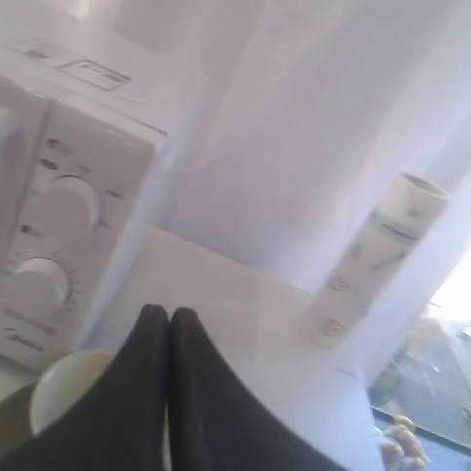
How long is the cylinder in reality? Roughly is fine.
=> 261 millimeters
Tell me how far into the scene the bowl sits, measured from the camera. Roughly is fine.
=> 426 millimeters
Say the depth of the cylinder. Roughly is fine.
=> 612 millimeters
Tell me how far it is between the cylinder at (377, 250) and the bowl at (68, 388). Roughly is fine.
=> 410 millimeters
